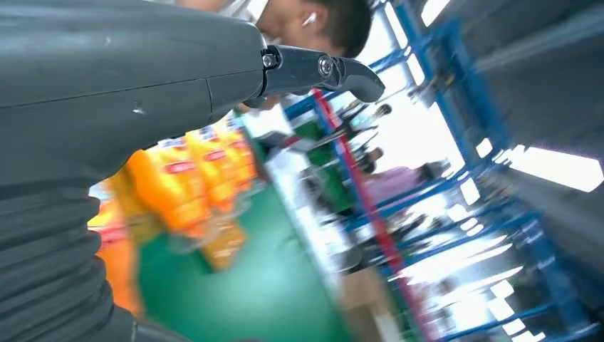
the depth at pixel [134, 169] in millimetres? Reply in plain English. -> Approximately 391 mm.
